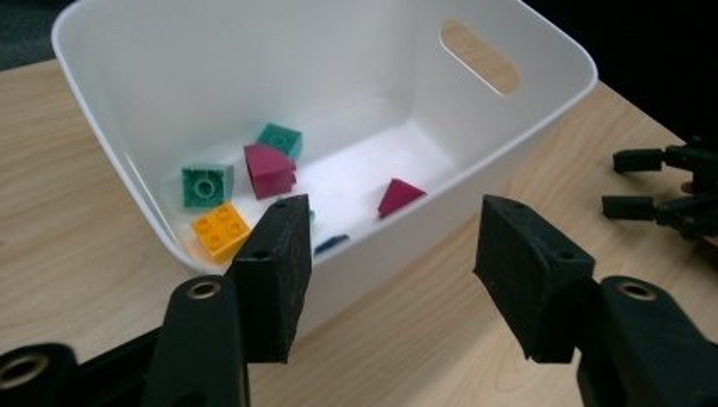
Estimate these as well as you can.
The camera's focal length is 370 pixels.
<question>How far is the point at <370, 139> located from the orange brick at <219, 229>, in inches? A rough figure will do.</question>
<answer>Close to 6 in.</answer>
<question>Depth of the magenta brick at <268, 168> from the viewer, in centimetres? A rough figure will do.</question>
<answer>Roughly 27 cm from the viewpoint.</answer>
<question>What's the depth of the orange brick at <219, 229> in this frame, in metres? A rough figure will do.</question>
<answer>Depth: 0.26 m.</answer>
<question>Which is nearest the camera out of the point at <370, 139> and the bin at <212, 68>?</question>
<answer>The bin at <212, 68> is nearer.</answer>
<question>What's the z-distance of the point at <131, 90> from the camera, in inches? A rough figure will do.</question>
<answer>About 9 in from the camera.</answer>
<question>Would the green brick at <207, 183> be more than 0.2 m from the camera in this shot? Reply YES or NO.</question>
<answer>YES.</answer>
